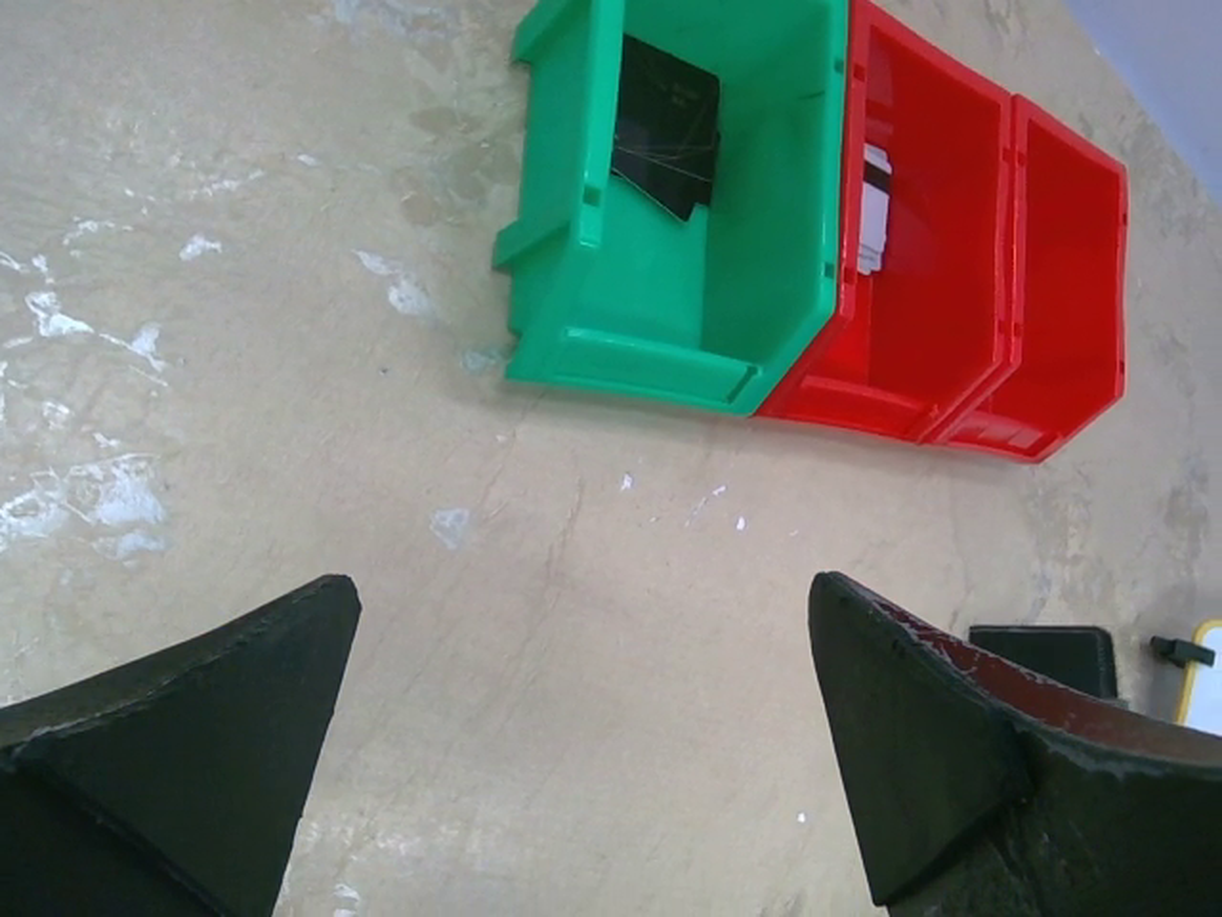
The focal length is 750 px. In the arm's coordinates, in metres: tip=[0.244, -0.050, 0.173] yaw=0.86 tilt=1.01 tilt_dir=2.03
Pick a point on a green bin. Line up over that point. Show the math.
Green bin: at (638, 300)
Spot straight below the gripper: (376, 551)
Gap right in the picture ≈ 0.117 m
Gap up in the picture ≈ 0.113 m
Picture right, in the arm's axes = (cos(yaw), sin(yaw)) = (cos(0.86), sin(0.86)) = (0.652, 0.758)
Picture up, in the arm's axes = (-sin(yaw), cos(yaw)) = (-0.758, 0.652)
Move = gap right × picture right + gap up × picture up = 0.117 × (0.652, 0.758) + 0.113 × (-0.758, 0.652) = (-0.009, 0.162) m
Goal = tip + move = (0.244, -0.050) + (-0.009, 0.162) = (0.235, 0.112) m
Distance to move = √((-0.009)² + 0.162²) = 0.162 m
Lined up to begin with (within 0.02 m)? 0.162 ≥ 0.02, so no
